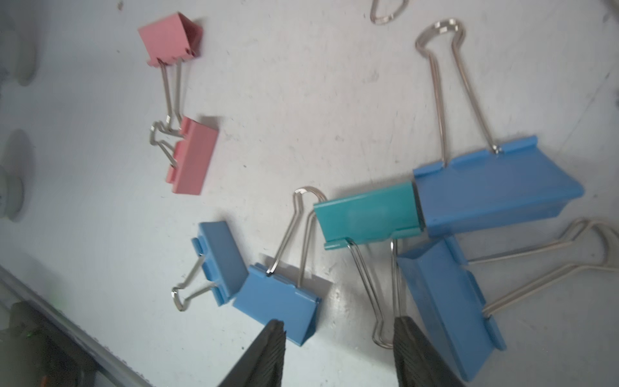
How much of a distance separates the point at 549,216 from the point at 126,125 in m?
0.30

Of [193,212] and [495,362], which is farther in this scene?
[193,212]

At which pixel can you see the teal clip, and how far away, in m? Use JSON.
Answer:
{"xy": [366, 212], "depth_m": 0.104}

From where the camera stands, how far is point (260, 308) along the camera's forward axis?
12.2cm

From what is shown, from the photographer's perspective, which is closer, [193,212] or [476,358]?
[476,358]

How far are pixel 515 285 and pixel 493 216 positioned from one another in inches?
1.29

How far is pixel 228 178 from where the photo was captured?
0.494ft

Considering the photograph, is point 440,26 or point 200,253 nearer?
point 440,26

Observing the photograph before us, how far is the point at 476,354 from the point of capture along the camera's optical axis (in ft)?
0.28

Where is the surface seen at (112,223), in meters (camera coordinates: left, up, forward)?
(0.196, -0.021, 0.203)

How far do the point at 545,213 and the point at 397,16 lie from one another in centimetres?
10.7

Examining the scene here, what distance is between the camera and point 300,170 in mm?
130

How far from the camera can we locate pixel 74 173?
23.2 centimetres

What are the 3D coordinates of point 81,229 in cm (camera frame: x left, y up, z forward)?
(24.6, -2.8, 22.3)

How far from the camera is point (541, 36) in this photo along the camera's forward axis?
8.9cm

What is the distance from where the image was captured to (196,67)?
166 millimetres

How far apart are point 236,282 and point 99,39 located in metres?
0.28

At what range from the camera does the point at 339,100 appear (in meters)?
0.12
